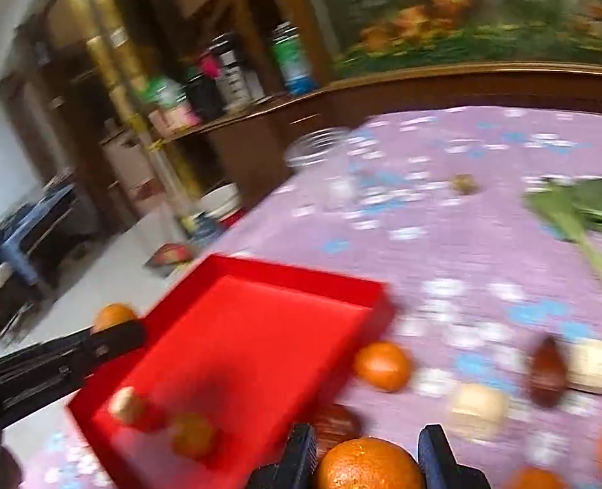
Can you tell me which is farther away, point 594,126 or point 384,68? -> point 384,68
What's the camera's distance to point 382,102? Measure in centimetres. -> 138
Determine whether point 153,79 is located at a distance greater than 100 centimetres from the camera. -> Yep
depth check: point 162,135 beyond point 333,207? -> Yep
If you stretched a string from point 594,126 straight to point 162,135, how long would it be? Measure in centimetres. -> 201
